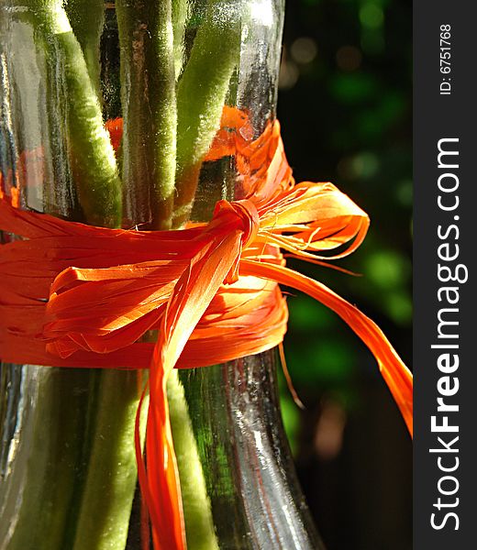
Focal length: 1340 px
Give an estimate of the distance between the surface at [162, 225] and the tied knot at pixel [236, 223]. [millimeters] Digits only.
20
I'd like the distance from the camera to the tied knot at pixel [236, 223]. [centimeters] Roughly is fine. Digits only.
32
